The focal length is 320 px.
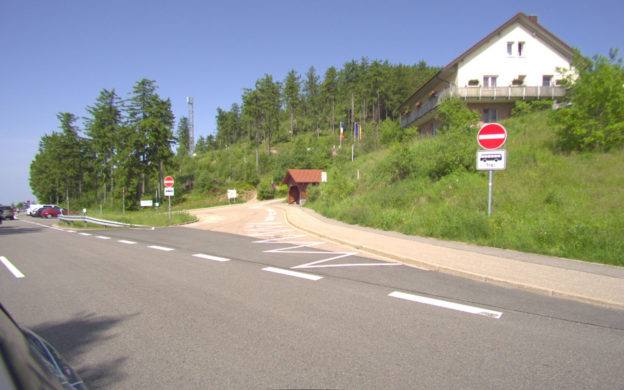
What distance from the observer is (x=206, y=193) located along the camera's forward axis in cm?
5496

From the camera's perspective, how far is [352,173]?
1371 inches

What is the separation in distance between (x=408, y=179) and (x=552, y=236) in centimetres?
1016

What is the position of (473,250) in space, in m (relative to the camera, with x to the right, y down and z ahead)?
(3.94, 1.32, 7.71)

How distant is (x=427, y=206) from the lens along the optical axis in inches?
530

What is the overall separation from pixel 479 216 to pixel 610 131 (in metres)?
10.3

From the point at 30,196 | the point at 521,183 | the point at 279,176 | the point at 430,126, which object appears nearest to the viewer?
the point at 521,183

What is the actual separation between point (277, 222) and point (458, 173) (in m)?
10.7

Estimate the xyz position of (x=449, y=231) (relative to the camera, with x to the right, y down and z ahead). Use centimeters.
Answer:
(421, 107, 960)

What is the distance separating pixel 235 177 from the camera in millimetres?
61249

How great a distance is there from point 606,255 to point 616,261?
0.73ft

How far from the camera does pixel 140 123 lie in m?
61.5

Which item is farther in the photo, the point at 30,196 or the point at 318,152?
the point at 30,196

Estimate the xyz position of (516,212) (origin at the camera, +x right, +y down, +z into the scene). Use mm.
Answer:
(6594, 568, 10200)

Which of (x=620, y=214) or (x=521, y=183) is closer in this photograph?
(x=620, y=214)

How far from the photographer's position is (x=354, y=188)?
921 inches

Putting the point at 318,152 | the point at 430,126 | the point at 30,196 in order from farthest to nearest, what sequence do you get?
the point at 30,196 > the point at 318,152 > the point at 430,126

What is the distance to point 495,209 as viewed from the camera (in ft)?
35.6

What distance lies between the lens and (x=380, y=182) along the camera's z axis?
69.5 feet

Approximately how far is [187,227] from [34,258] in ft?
35.2

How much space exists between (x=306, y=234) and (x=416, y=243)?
5.09m

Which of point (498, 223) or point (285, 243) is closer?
point (498, 223)

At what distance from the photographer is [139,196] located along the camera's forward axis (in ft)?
168
